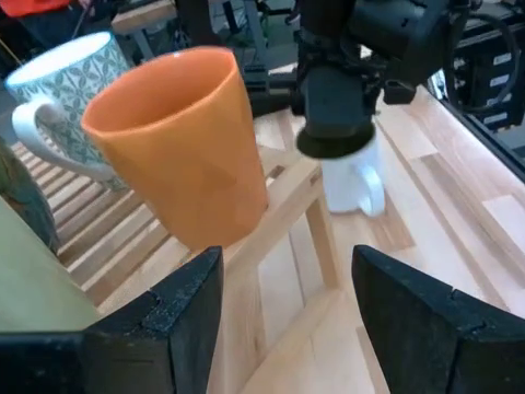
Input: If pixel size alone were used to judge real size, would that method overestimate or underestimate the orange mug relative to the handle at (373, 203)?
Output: overestimate
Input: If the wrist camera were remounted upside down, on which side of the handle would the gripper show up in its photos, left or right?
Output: right
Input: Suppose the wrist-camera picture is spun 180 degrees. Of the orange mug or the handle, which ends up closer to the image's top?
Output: the handle
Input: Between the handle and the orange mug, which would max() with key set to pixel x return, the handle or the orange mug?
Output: the handle
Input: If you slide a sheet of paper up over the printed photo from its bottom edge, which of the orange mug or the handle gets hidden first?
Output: the handle
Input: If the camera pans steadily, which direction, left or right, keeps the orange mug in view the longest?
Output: left
